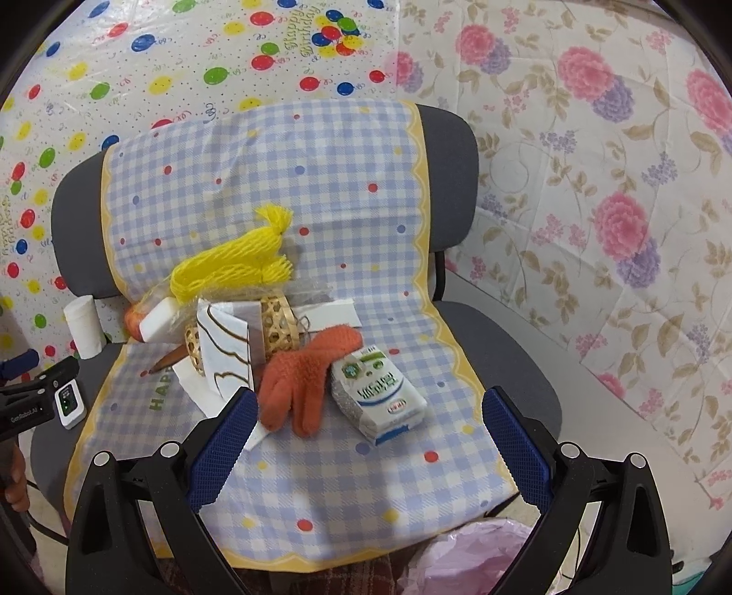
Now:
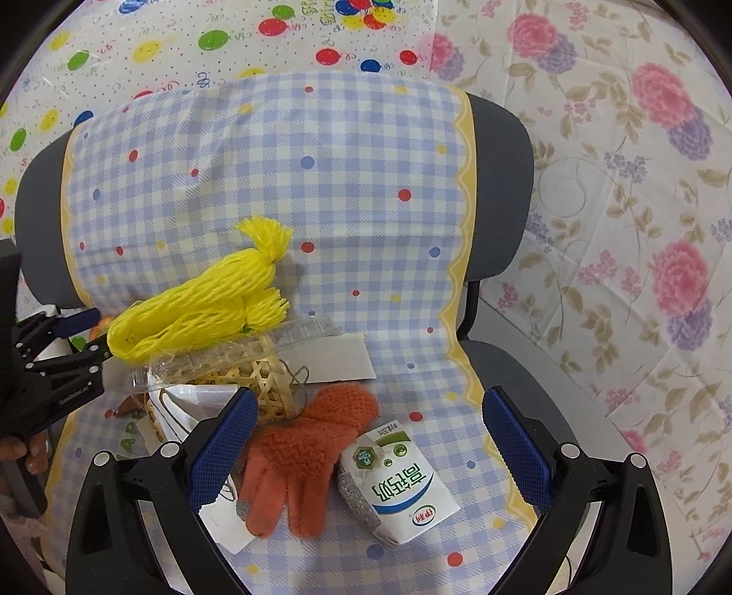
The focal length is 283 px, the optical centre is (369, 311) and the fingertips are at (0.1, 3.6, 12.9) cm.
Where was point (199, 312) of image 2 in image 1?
[232, 265]
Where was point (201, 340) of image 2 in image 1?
[232, 284]
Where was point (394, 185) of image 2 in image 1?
[364, 181]
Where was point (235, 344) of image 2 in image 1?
[256, 287]
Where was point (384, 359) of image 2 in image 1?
[369, 316]
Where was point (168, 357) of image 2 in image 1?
[212, 291]
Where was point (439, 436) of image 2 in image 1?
[413, 364]
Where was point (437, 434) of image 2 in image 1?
[412, 363]
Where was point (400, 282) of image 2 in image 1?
[377, 254]
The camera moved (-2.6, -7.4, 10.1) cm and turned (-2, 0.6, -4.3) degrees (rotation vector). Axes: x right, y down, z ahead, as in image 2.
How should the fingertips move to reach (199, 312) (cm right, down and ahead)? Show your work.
Match in image 1: (232, 265)
Lens distortion: too large to triangulate
Depth by eye ≈ 18.2 cm
Right of the camera ≈ -12.6 cm
Down from the camera ≈ 0.1 cm
From the fingertips = (right, down, depth) - fingertips = (-12.6, 0.1, 18.2) - (0.1, 3.6, 12.9) = (-12.7, -3.5, 5.3) cm
Between the fingers? no
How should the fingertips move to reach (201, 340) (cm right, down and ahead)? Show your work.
Match in image 1: (232, 284)
Lens distortion: too large to triangulate
Depth by eye ≈ 18.6 cm
Right of the camera ≈ -12.7 cm
Down from the camera ≈ 2.1 cm
From the fingertips = (right, down, depth) - fingertips = (-12.7, 2.1, 18.6) - (0.1, 3.6, 12.9) = (-12.8, -1.5, 5.7) cm
Between the fingers? no
